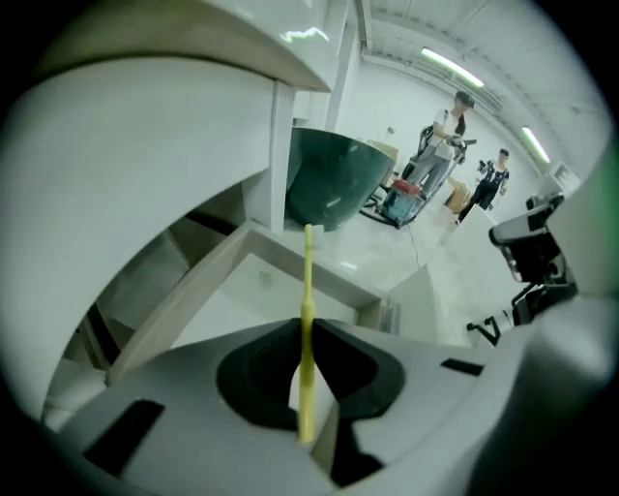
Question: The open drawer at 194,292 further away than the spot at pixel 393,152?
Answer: Nope

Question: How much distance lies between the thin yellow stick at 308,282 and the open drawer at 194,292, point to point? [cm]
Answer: 13.3 centimeters

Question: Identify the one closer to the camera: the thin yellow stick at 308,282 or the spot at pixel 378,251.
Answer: The thin yellow stick at 308,282

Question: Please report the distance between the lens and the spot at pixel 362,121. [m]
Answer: 2.638 meters

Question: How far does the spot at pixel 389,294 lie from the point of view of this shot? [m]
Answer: 0.192 meters

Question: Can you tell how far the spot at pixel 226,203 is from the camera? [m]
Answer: 0.216 meters

